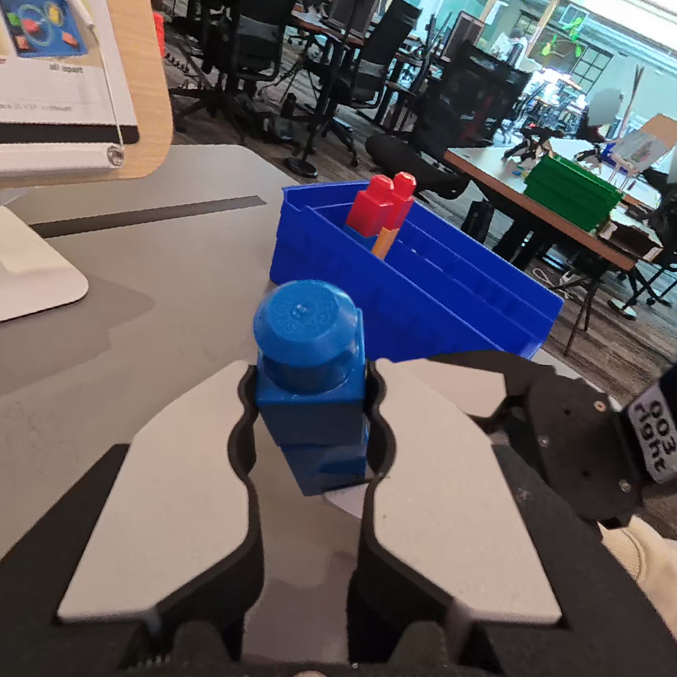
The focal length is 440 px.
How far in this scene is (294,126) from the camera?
3.724m

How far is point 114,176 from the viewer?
32.4cm

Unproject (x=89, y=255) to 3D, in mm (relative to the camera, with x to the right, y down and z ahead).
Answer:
(-242, -76, 423)

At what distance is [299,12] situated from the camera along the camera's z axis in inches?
133.67

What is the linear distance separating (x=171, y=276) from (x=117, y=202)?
0.464 ft

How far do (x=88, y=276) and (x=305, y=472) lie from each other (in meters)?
0.332

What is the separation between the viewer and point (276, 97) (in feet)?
14.069

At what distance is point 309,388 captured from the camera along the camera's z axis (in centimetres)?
11.5

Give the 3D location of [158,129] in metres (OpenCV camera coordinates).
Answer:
(-0.140, -0.156, 0.354)

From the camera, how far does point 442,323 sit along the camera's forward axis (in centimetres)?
40.0

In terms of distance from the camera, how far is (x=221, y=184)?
2.198ft

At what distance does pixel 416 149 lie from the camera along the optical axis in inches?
111.78

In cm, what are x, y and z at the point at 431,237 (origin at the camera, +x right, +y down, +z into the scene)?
(11.7, -12.4, 60.0)

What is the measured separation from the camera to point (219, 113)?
11.062ft
